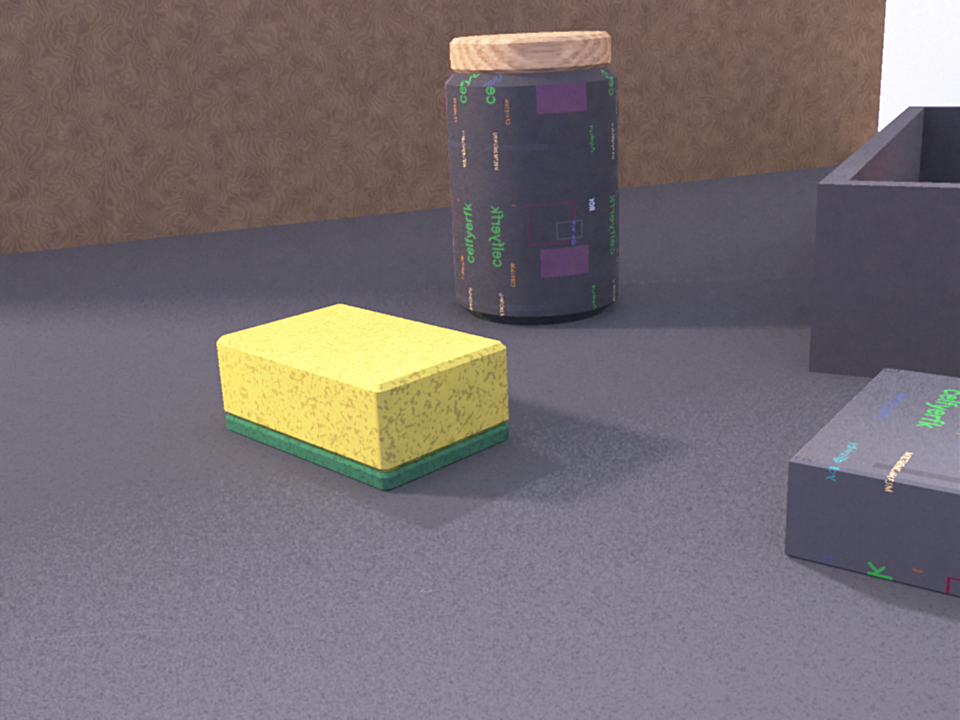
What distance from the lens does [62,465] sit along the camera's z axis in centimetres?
38.6

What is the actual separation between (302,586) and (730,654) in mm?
112

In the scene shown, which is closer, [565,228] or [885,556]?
[885,556]

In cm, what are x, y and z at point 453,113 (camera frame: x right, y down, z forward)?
(-1.2, -11.3, 51.5)

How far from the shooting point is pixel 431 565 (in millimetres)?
306

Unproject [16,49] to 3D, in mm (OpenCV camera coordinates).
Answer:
(-296, -198, 715)

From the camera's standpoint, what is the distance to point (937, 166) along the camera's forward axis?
67.3 centimetres

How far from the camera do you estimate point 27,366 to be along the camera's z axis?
0.500m

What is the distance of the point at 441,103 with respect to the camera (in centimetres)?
82.3

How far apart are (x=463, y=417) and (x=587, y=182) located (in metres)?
0.178

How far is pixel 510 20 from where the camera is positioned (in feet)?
2.703

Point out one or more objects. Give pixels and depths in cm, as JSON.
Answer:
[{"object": "sponge", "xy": [366, 392], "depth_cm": 34.6}]

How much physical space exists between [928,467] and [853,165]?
21.3 cm

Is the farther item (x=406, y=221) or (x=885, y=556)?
(x=406, y=221)

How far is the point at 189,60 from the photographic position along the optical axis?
2.470ft

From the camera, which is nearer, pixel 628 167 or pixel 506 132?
pixel 506 132

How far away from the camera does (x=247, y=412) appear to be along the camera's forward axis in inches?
15.67

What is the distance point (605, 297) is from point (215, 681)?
31.8cm
